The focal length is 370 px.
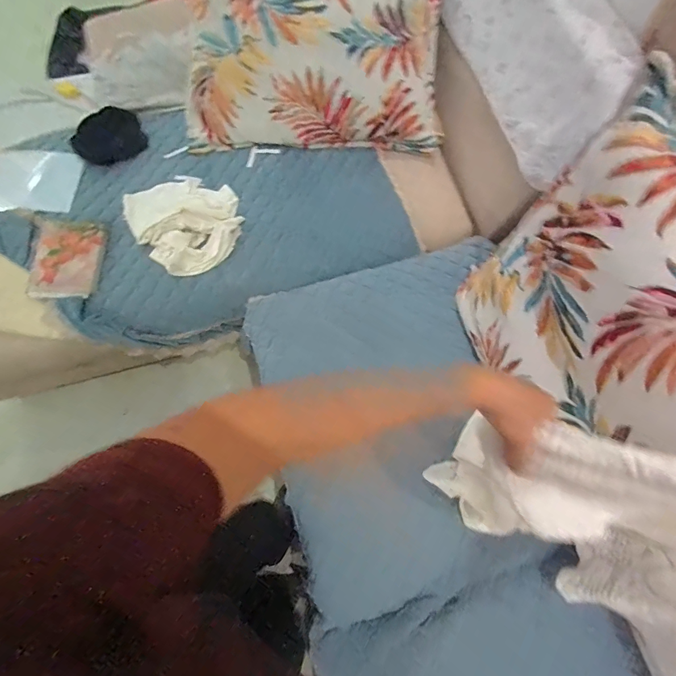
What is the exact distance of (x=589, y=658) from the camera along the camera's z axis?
2.548 feet

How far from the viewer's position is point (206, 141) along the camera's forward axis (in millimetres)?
1165

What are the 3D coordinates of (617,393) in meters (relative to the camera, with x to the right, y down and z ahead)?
(0.479, 0.095, 0.631)

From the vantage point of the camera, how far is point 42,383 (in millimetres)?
1240

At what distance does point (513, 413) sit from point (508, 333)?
20.75 inches

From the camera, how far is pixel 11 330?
3.331 ft

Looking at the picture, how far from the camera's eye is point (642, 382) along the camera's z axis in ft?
1.914

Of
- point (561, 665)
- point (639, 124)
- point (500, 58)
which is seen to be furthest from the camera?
point (500, 58)

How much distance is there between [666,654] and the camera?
0.640m

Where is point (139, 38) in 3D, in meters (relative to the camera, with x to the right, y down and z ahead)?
(-0.605, -0.914, 1.121)

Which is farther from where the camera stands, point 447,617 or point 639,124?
point 447,617

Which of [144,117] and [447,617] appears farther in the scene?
[144,117]

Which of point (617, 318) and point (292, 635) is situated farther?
point (292, 635)

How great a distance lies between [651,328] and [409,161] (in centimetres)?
77.4

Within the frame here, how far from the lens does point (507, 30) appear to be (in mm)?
888

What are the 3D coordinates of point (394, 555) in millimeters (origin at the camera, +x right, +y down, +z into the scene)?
(129, 498, 842)

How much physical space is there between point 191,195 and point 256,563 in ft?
3.146

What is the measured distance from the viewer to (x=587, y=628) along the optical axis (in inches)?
30.81

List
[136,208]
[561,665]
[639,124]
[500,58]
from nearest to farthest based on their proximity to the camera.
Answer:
[639,124] → [561,665] → [500,58] → [136,208]

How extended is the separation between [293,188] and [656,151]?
82.6 centimetres

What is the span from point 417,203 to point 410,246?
123mm

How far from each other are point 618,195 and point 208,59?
1084 millimetres

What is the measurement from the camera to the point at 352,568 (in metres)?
0.846
